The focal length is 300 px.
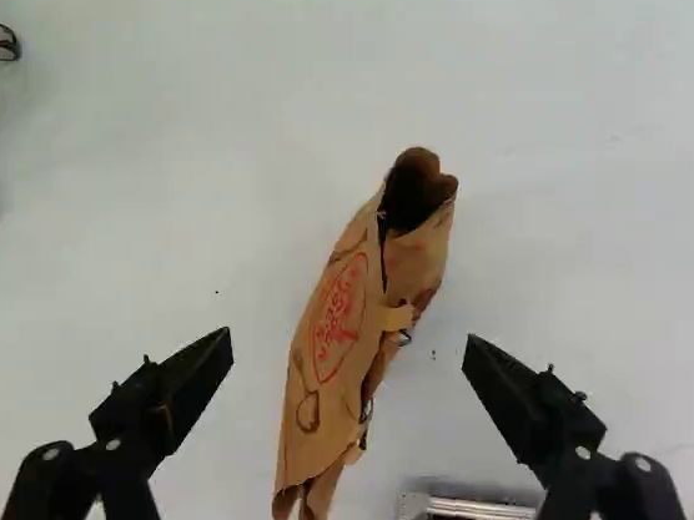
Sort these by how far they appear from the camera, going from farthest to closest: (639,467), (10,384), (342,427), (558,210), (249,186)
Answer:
(10,384)
(249,186)
(558,210)
(342,427)
(639,467)

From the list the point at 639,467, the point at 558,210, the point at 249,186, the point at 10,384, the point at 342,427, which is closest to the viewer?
the point at 639,467

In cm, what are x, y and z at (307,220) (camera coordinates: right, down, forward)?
(-7.8, -7.9, 59.4)

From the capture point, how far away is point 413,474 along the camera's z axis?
609 millimetres

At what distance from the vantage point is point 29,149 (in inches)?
26.80

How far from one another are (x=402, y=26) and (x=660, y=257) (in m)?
0.606

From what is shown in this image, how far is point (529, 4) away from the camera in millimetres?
504

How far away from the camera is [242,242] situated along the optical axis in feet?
2.033

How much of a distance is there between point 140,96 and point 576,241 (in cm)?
89.3

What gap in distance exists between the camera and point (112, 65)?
62.8cm

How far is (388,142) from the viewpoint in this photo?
1.833 ft

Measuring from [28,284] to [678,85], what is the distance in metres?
1.403

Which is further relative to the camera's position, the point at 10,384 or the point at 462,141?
the point at 10,384

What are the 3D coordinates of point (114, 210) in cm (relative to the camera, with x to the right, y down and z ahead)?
(-51.5, -11.0, 65.9)

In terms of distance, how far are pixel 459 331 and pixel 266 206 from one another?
17.86 inches

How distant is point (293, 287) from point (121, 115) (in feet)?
1.695

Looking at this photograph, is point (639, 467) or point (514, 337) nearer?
point (639, 467)

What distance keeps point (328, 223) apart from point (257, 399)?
16.51 inches

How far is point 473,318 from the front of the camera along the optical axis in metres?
0.564

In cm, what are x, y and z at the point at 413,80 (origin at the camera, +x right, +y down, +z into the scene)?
(11.9, -32.0, 54.3)

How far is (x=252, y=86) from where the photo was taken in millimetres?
587

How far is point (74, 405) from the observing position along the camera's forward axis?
2.393 ft

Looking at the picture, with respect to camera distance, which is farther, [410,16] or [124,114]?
[124,114]
